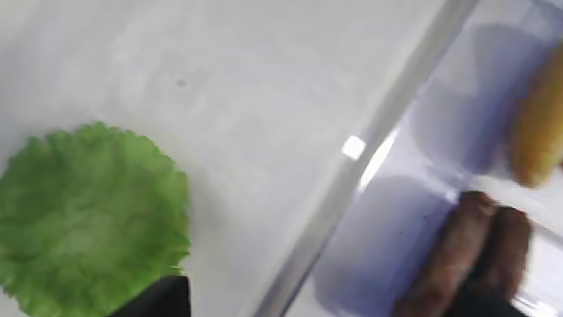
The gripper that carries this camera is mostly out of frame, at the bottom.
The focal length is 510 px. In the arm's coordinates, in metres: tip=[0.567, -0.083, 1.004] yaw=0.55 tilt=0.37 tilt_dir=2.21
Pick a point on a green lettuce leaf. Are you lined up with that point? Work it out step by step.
Green lettuce leaf: at (91, 200)
Spot straight below the gripper: (338, 238)
Error right in the picture ≈ -0.134 m
Error up in the picture ≈ 0.024 m
Picture right, in the arm's axes = (cos(yaw), sin(yaw)) = (cos(0.55), sin(0.55)) = (0.853, 0.523)
Picture up, in the arm's axes = (-sin(yaw), cos(yaw)) = (-0.523, 0.853)
Move = error right × picture right + error up × picture up = -0.134 × (0.853, 0.523) + 0.024 × (-0.523, 0.853) = (-0.127, -0.050) m
Goal = tip + move = (0.567, -0.083) + (-0.127, -0.050) = (0.440, -0.133) m
Length of the move = √((-0.127)² + (-0.050)²) = 0.136 m
Lined up (within 0.02 m)? 0.136 ≥ 0.02, so no
